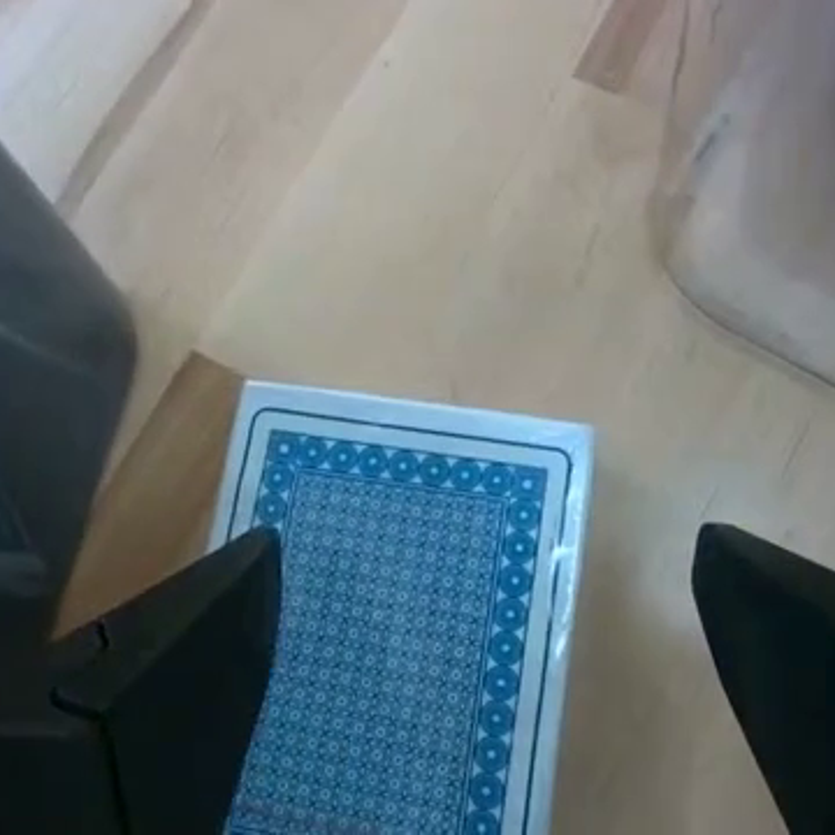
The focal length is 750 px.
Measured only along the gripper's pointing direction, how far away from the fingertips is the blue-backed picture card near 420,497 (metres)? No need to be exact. 0.02
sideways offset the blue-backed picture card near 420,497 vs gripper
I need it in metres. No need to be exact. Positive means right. -0.01
